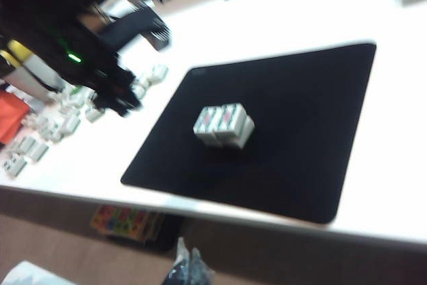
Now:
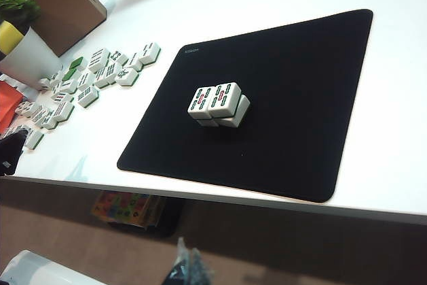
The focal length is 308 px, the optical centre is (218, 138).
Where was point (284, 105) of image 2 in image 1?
[287, 129]
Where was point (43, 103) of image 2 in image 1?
[50, 115]
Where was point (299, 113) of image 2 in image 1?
[302, 138]
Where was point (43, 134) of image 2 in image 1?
[47, 146]
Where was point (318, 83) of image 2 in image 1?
[320, 109]
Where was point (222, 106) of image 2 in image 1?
[227, 127]
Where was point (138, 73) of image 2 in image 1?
[145, 90]
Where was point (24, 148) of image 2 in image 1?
[28, 159]
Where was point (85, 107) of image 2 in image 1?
[91, 121]
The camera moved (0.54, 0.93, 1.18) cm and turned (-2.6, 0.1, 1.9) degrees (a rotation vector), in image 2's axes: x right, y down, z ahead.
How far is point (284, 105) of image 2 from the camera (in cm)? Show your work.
Same point in image 1: (287, 129)
Lens distortion: small
Corrected for the turn = (287, 129) rotated by (2.6, -0.1, -1.9) degrees = (286, 113)
Shift in y = 113 - 105 = 8 px, too small to triangulate
Estimated depth ≈ 40.6 cm
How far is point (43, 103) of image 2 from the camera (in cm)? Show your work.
Same point in image 1: (50, 115)
Lens distortion: small
Corrected for the turn = (50, 115) rotated by (2.6, -0.1, -1.9) degrees = (48, 106)
Shift in x = 48 - 43 = 5 px, too small to triangulate
Estimated depth ≈ 88.4 cm
